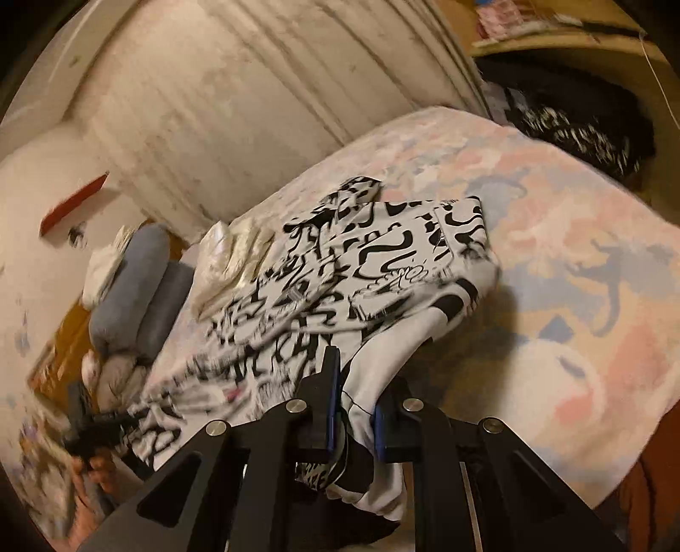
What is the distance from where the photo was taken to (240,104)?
1.330 meters

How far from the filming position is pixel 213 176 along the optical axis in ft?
5.526

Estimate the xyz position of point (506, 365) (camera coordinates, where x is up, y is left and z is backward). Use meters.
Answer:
(-0.089, -0.185, -0.256)

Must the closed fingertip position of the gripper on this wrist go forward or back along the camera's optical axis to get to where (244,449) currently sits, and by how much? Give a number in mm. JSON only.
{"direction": "back", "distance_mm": 69}

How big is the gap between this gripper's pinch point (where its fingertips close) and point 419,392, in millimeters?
210

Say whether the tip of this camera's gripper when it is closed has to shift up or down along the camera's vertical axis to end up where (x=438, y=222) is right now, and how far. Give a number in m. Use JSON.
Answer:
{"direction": "up", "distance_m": 0.164}

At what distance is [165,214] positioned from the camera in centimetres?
187.3

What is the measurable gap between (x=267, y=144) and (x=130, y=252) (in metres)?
1.114

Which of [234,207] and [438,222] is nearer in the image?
[438,222]

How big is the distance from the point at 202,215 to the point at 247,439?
7.460 feet

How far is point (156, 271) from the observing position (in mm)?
1117

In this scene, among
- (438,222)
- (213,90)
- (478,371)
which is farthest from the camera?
(213,90)

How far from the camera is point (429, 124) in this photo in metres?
0.987

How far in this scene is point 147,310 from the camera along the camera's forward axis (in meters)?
1.085

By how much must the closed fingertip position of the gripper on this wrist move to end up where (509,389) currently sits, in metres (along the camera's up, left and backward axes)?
(-0.075, -0.178, -0.106)

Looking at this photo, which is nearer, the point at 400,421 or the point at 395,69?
the point at 400,421

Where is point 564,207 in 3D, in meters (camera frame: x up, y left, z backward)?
(0.146, -0.386, -0.332)

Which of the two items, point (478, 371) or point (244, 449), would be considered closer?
point (244, 449)

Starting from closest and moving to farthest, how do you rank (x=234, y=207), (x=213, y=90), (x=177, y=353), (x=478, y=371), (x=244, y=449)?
(x=244, y=449) → (x=478, y=371) → (x=177, y=353) → (x=213, y=90) → (x=234, y=207)

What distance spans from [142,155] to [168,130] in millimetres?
362

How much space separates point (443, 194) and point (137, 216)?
2.463 meters

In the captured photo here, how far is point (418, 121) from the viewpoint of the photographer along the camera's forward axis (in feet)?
3.639

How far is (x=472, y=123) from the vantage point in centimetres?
76.8

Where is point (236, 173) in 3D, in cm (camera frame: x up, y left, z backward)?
(84.8, 80.3, -167.2)

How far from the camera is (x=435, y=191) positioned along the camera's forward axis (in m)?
0.588

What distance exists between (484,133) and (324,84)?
1119 mm

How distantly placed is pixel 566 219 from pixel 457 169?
362 millimetres
